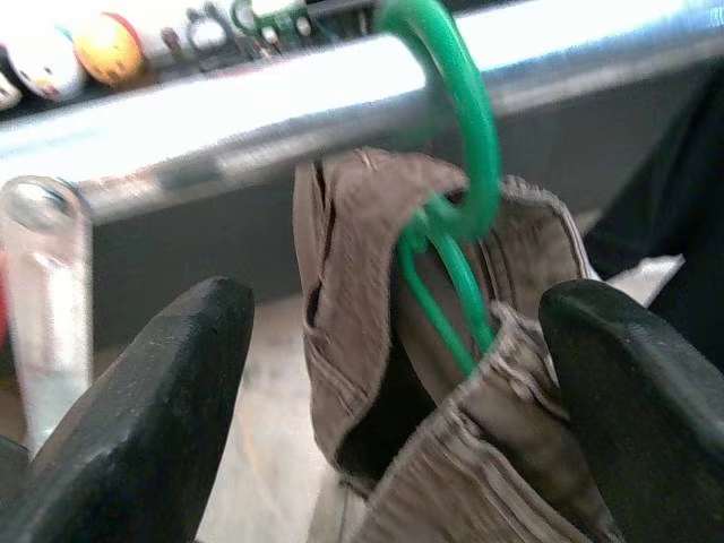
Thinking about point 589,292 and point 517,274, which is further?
point 517,274

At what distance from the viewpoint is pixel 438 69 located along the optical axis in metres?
0.087

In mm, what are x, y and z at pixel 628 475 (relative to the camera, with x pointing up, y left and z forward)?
(-31, -40, 70)

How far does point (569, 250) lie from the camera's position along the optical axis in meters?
0.121

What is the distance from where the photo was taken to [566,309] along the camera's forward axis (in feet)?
0.278

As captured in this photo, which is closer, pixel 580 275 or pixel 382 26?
pixel 382 26

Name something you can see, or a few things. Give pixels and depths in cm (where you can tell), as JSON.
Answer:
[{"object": "rail", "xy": [227, 125]}, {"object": "green hook", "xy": [482, 145], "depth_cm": 9.1}, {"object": "brown cloth", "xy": [363, 327]}]

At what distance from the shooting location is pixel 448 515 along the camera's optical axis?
100mm

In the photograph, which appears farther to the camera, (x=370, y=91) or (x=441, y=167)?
(x=441, y=167)

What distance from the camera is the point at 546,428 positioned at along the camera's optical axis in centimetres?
8.8

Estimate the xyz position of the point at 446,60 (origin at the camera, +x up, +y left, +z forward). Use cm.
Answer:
(4.0, -1.5, 8.4)

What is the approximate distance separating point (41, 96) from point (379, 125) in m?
0.918

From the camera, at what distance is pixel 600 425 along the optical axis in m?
0.076

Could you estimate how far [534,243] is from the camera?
12.3 centimetres

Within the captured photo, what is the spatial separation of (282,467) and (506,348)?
0.851 meters

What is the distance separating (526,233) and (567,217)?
11 mm

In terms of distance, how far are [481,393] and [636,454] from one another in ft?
0.098

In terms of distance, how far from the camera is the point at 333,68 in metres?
0.087
